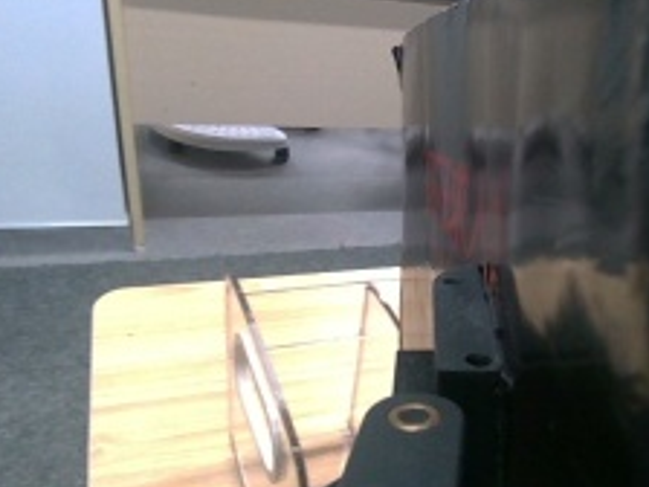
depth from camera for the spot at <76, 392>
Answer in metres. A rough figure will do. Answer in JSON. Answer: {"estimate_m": 1.3}
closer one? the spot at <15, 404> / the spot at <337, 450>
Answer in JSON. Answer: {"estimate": "spot at <337, 450>"}
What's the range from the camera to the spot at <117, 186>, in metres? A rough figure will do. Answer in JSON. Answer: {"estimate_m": 1.6}
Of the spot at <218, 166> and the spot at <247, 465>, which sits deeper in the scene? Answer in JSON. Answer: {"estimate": "spot at <218, 166>"}
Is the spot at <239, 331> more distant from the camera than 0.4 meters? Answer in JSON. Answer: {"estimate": false}
